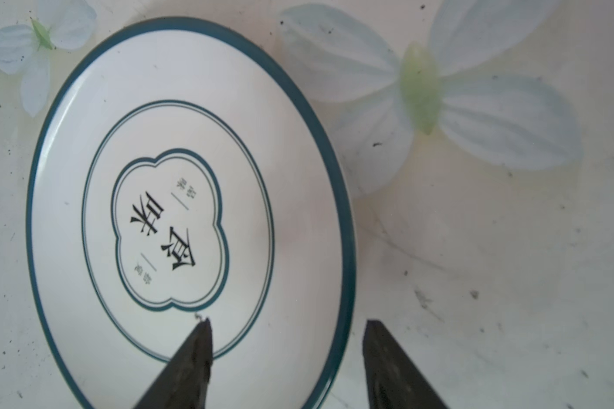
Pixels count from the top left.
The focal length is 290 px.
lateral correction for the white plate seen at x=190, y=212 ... 4.5 cm left.
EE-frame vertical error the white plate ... 0.7 cm up.
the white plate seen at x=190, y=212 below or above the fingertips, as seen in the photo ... Above.
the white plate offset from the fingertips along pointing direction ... 5.6 cm.
